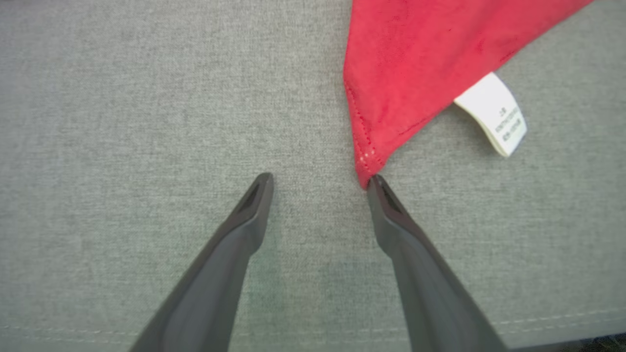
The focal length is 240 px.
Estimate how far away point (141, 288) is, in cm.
10.0
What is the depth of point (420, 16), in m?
0.116
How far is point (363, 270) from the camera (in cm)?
9.9
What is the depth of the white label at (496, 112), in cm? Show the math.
Actual span ≈ 3.2 cm
Edge pixels: (473, 86), (521, 141)
Span in the image = sqrt((521 - 473)^2 + (141 - 86)^2) = 73 px
Depth = focal length * actual span / span in the image = 240 * 3.2 / 73 = 10.5 cm
